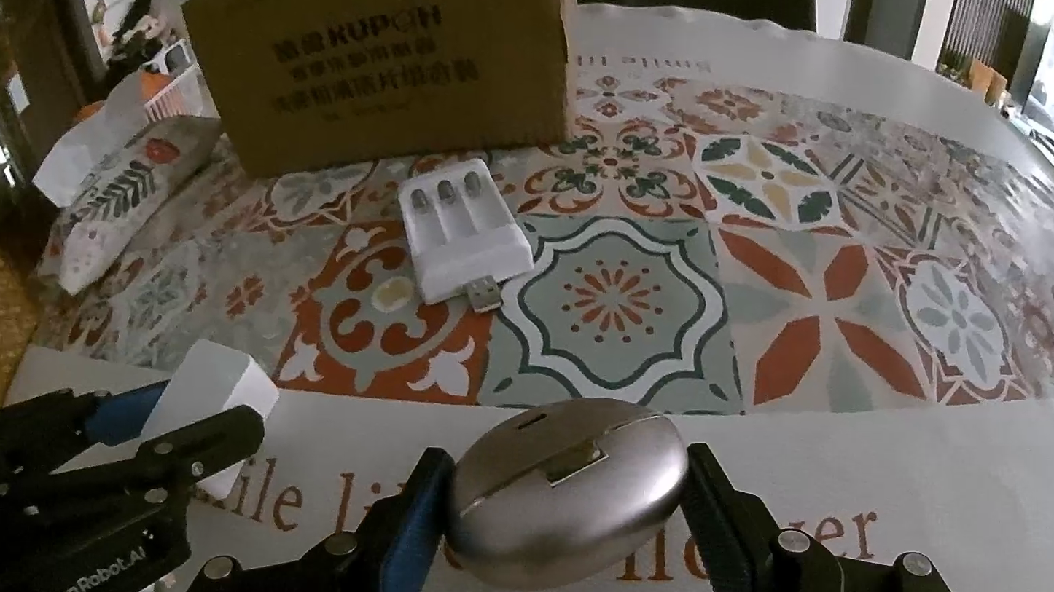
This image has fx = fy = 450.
What distance separates the white battery charger @ (466, 242) from the camera?
1: 17.1 centimeters
2: 35.5 centimeters
3: 73.9 centimeters
1

Quick one: depth of the brown cardboard box @ (413, 29)?
1: 5.8 centimeters
2: 17.6 centimeters
3: 12.2 centimeters
4: 8.4 centimeters
2

Edge to edge, how wide is the white battery charger @ (466, 242)?
1: 4.6 centimeters
2: 2.5 centimeters
1

What's the length of the vector from the brown cardboard box @ (413, 29) to the white battery charger @ (466, 242)?
1: 22.0 centimeters
2: 12.2 centimeters
2

